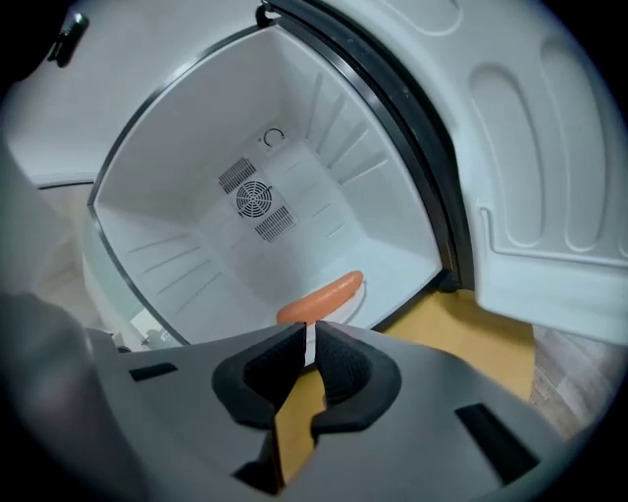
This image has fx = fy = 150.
Prompt: Determine the additional camera distance of pixel column 231, row 234 over pixel column 427, row 139. Tell me briefly.
Response: Estimated 0.245 m.

Prompt: What depth does the camera see the plate at pixel column 356, row 295 at? Tell me briefly.
Response: Its depth is about 0.241 m.

Prompt: the depth at pixel column 236, row 293? Tell me briefly.
Response: About 0.326 m from the camera.

Prompt: What is the distance between the plate at pixel column 356, row 295 and pixel column 236, row 293, measured point to point? Tell me briefly.
Response: Somewhere around 0.272 m.

Prompt: how much deeper in the frame is pixel column 260, row 209 than pixel column 434, row 195
Tell me briefly.
Response: The gap is 0.201 m.

Prompt: Where along the depth axis is pixel column 310, row 205, counting from the camera? Tell me briefly.
Response: I'd say 0.335 m.

Prompt: Is distance camera to pixel column 299, row 199 smaller than 0.2 m? Reply YES or NO.
Response: NO

